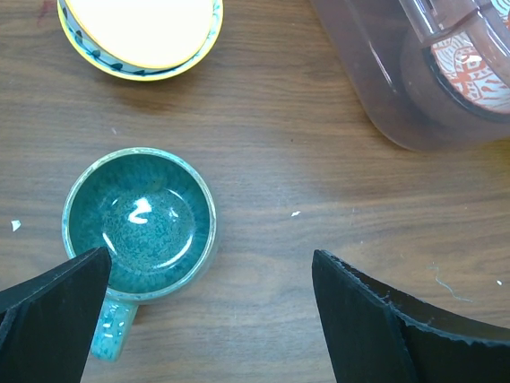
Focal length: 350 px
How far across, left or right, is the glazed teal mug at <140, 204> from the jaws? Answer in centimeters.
6.3 to the left
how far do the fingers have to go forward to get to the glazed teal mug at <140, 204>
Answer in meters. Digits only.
0.105
